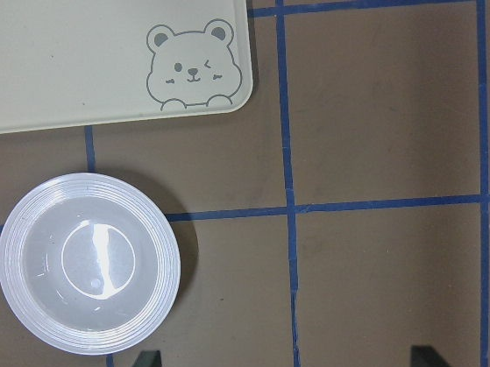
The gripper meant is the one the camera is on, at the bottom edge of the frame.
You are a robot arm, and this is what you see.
Measure the sideways offset of the plate located at <88, 253> from the jaws.
A. right by 0.221 metres
B. left by 0.221 metres
Answer:
B
How far away along the pointing direction is the plate located at <88, 253> from the gripper fingertips?
A. 0.698 metres
B. 0.179 metres
C. 1.381 metres
D. 0.353 metres
Answer:
D
